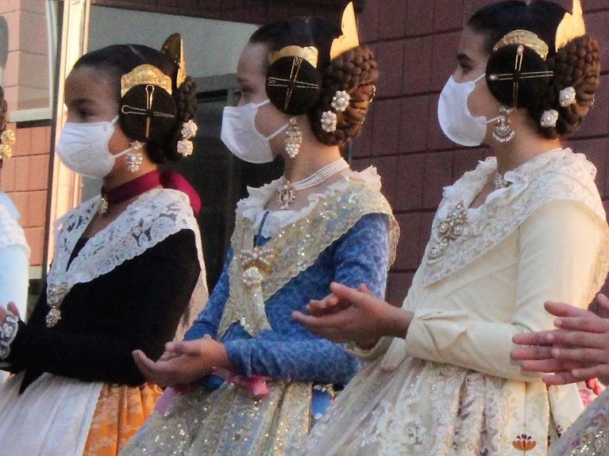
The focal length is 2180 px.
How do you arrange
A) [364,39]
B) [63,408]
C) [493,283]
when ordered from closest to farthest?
1. [493,283]
2. [63,408]
3. [364,39]

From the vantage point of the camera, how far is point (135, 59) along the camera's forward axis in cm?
490

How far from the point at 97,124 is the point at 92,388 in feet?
1.93

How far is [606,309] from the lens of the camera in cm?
340

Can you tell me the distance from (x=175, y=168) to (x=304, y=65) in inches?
163

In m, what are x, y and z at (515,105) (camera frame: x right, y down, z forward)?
(0.39, -0.23, 4.00)

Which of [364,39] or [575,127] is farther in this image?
[364,39]

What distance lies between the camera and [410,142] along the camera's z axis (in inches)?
320

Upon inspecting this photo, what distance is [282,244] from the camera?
4424mm

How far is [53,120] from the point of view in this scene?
8.38 meters

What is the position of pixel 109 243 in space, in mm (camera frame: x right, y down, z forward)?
(-422, 34, 4731)

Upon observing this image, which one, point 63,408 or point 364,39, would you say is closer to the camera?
point 63,408

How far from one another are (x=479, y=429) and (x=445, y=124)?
25.5 inches

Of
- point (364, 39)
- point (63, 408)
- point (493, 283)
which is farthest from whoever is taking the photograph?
point (364, 39)

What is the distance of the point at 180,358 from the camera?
4301 mm

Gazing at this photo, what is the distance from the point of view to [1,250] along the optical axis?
5216 mm

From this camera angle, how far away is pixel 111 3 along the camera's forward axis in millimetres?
8429

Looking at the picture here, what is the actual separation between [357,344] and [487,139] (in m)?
0.46

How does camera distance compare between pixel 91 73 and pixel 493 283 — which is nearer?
pixel 493 283

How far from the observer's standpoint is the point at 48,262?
27.3 feet

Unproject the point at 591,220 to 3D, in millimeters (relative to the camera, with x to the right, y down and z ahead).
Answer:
(511, -13, 3870)

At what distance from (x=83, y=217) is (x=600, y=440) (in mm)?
1869

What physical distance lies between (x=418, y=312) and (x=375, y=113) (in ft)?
14.7
